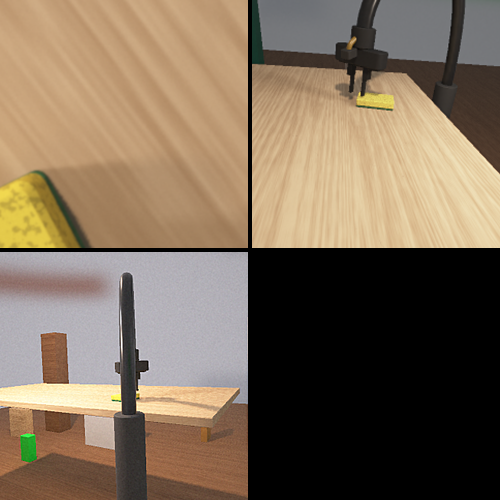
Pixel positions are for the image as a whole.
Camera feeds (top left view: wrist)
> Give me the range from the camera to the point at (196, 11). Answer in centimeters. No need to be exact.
14 centimeters
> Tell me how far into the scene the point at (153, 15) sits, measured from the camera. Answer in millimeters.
143 millimeters
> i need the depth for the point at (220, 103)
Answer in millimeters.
144 millimeters
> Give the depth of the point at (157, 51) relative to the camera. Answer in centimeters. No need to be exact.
14 centimeters
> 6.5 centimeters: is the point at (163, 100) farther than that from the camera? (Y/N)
Y
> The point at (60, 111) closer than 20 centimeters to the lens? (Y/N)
Y
